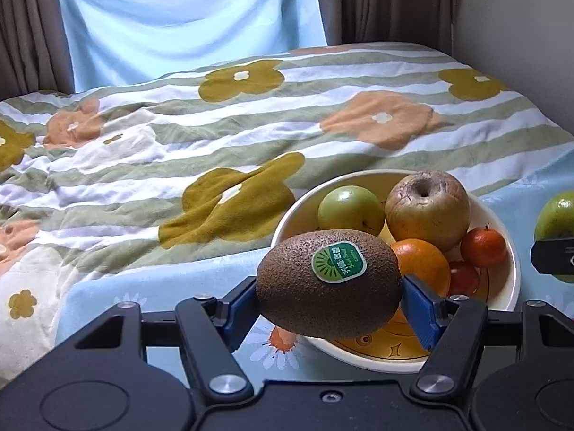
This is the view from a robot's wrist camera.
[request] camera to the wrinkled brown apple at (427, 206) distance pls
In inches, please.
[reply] 10.4 in
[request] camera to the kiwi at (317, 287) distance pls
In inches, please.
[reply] 5.0 in
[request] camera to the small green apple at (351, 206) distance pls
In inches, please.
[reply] 11.2 in
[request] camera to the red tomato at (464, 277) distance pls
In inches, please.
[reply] 10.0 in
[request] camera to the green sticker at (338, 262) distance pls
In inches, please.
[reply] 5.1 in
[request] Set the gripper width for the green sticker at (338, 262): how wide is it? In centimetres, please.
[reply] 1.9 cm
